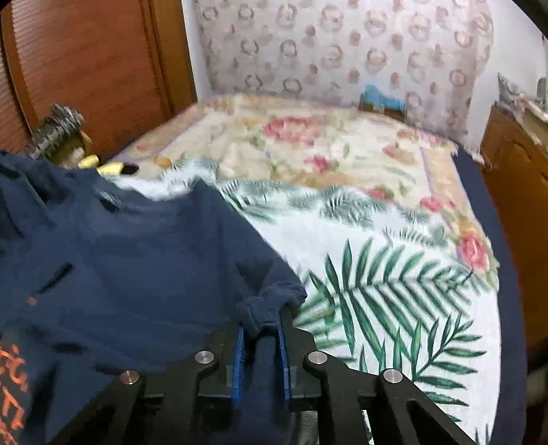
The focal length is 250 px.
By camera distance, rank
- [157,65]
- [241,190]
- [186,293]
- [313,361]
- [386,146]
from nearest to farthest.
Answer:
[313,361]
[186,293]
[241,190]
[386,146]
[157,65]

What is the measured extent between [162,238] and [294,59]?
1.84 meters

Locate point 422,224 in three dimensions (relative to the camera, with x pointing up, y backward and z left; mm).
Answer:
(3, -461, -319)

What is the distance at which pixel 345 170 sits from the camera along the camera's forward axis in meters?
0.65

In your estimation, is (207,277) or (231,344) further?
(207,277)

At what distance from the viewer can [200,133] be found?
82.7 cm

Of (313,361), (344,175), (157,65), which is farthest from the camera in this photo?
(157,65)

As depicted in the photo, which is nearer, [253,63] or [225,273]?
[225,273]

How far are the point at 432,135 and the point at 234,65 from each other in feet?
5.00

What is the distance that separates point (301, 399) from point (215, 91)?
2.23m

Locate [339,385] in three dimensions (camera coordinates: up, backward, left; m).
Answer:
(-0.046, -0.057, -0.020)

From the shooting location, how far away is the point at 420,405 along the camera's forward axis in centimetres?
4.6

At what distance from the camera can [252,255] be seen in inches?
5.28

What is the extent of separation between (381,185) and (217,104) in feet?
2.86

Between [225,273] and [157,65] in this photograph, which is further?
[157,65]

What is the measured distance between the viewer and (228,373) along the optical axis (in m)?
0.06

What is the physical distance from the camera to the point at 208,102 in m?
1.11

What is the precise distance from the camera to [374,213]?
42.6cm

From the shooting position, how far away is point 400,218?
44.4 cm

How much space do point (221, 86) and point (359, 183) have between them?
174.8cm

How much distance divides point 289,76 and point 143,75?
1.10 m

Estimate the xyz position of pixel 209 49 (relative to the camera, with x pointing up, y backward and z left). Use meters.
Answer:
(1.448, -1.622, 0.499)

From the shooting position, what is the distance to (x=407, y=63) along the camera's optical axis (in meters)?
1.25
